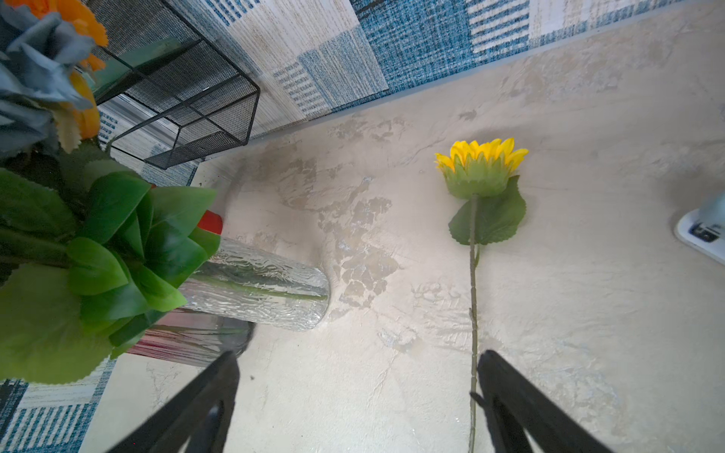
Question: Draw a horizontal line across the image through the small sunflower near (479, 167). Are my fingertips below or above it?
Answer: In the image, the fingertips are below the small sunflower near (479, 167).

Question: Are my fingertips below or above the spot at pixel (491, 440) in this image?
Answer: In the image, the fingertips are above the spot at pixel (491, 440).

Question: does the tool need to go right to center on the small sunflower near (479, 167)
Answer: Yes

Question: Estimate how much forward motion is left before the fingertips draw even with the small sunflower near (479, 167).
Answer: About 187mm, forward only.

